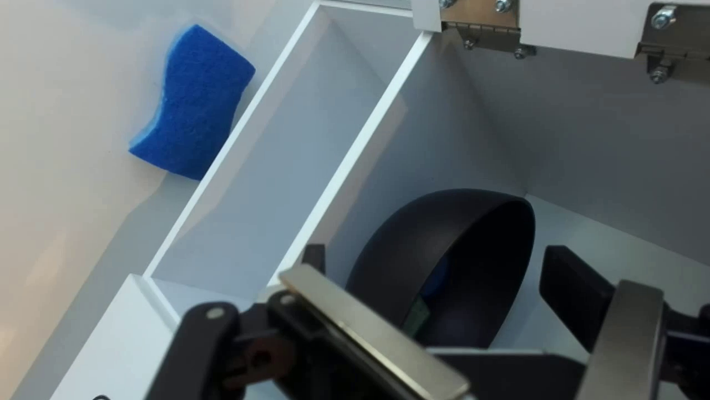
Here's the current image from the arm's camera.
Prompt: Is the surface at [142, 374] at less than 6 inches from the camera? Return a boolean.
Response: false

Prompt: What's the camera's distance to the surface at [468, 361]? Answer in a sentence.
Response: The photo places the surface at [468, 361] at a depth of 3.3 inches.

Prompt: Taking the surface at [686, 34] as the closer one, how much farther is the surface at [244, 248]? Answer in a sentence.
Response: The front-to-back separation from the surface at [686, 34] back to the surface at [244, 248] is 7.5 inches.

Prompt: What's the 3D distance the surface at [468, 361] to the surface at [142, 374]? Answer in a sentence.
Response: Taking depth into account, the surface at [468, 361] and the surface at [142, 374] are 9.2 inches apart.

